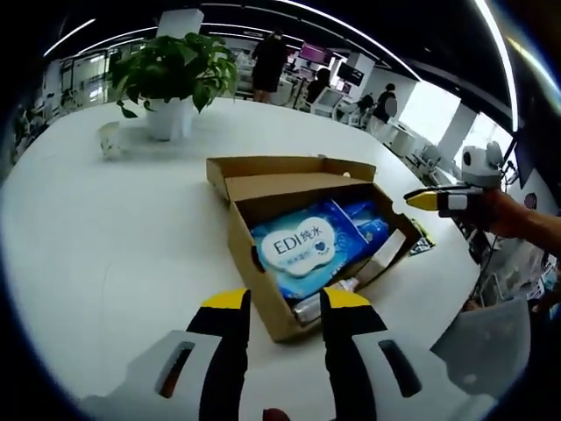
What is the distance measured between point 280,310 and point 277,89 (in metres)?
3.262

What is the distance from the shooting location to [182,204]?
0.285 metres

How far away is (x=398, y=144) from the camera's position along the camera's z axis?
165.54 inches

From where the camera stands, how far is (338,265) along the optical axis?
0.785 ft

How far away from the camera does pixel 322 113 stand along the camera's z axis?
2.511 metres

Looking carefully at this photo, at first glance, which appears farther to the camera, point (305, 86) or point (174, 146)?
point (305, 86)

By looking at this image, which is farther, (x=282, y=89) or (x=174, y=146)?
(x=282, y=89)

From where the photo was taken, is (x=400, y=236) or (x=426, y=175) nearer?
(x=400, y=236)

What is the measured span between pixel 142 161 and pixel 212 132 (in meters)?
0.246

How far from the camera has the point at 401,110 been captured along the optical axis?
437.7 centimetres

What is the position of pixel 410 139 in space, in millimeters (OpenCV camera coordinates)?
(3349, -1891, 3965)

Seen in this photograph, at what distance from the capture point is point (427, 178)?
350.9 cm

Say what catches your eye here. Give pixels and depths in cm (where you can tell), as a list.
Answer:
- open shoe box (263,298): 17.5 cm
- potted plant (175,78): 27.0 cm
- counter (104,227)

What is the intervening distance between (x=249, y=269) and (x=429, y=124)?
5.981 meters

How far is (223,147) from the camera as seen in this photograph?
45.1cm

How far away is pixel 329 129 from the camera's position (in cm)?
87.8

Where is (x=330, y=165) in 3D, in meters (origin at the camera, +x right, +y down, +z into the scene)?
(0.109, -0.111, 0.449)

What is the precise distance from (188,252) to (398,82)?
7.038m
